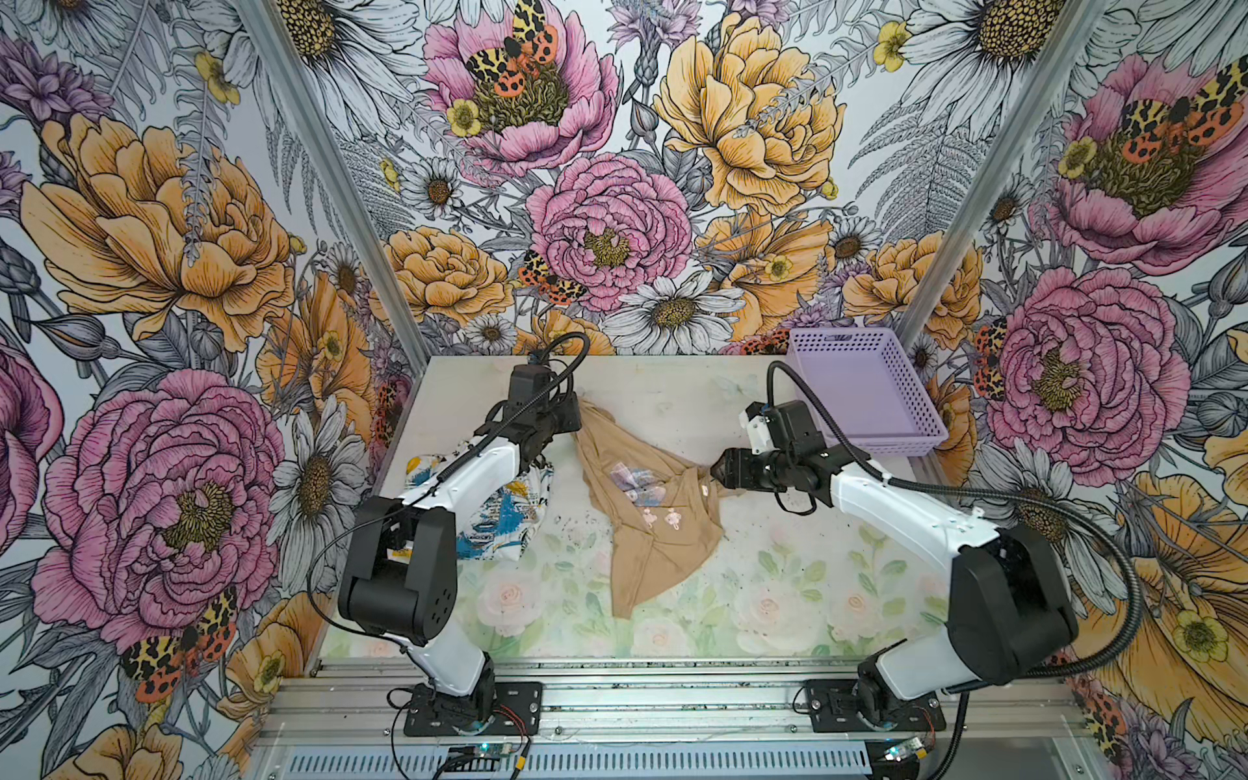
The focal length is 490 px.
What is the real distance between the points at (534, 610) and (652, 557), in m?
0.227
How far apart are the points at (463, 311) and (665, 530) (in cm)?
69.3
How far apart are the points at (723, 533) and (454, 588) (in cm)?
56.0
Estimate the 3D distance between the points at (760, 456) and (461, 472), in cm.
46.5
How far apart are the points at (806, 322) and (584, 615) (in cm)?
83.2
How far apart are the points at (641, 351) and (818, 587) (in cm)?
68.0
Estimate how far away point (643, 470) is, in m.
1.020
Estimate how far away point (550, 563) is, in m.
0.906
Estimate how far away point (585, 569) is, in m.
0.901
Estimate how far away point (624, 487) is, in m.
0.995
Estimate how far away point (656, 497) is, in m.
0.968
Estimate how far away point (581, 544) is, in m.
0.927
